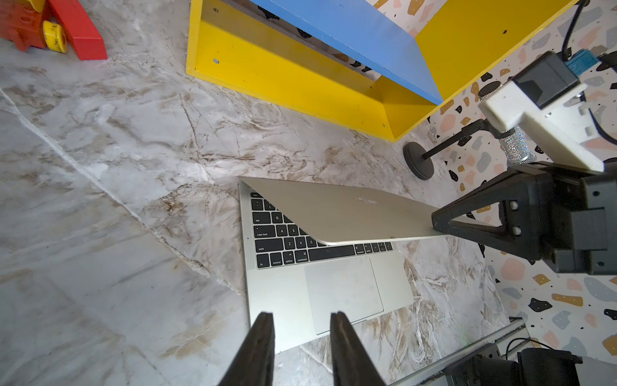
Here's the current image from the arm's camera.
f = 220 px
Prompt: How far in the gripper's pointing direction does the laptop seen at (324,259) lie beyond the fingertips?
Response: Roughly 20.1 centimeters.

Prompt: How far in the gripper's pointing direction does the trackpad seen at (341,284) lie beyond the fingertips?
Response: Roughly 18.4 centimeters.

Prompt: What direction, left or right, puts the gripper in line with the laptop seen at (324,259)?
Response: Right, no doubt.

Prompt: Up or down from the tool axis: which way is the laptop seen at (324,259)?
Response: It's down.

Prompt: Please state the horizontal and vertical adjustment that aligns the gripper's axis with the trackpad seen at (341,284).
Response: You'd move 5.8 centimeters right and 17.3 centimeters down.

